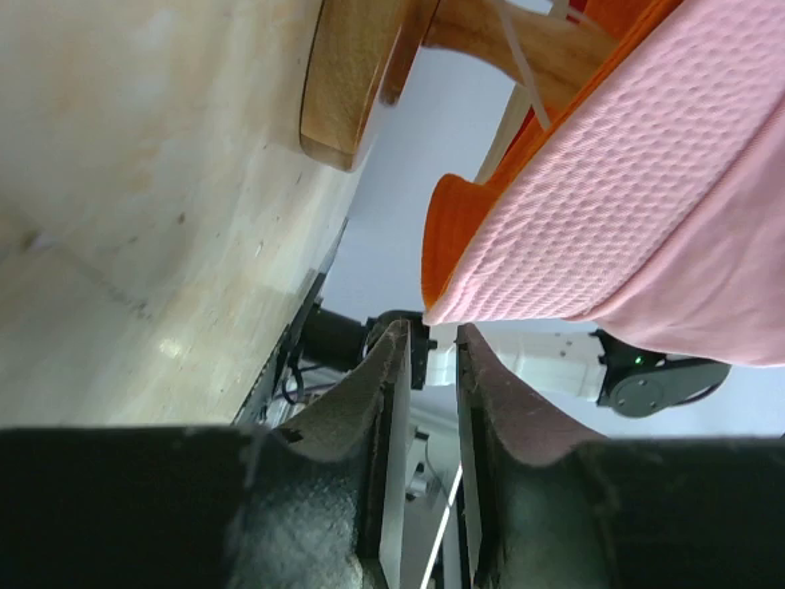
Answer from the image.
Should the jaws be shifted right to match up with the wooden stand at (395, 0)?

no

Is the pink fabric at (701, 110) on the gripper's right or left side?

The answer is right.

In the approach direction, what's the distance between the fingertips and the wooden stand at (395, 0)?

Looks like 69 millimeters.

Distance the end effector must still advance to draw even with the pink fabric at (701, 110)?

The pink fabric at (701, 110): 40 millimeters.

